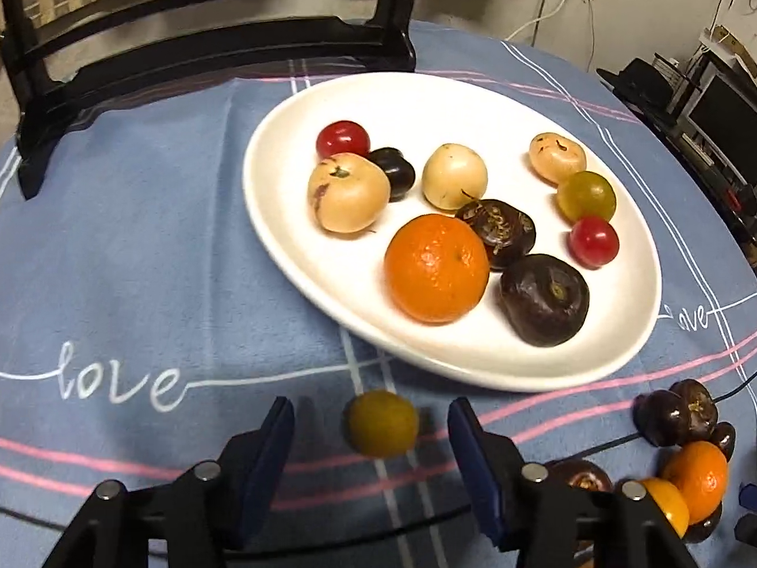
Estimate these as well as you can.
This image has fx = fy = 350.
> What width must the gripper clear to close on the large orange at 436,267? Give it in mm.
Roughly 44 mm.
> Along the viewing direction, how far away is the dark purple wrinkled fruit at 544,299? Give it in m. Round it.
Roughly 0.14 m.
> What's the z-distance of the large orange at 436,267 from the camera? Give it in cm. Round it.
Roughly 13 cm.
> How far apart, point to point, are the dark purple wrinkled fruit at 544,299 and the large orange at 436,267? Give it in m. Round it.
Roughly 0.05 m.
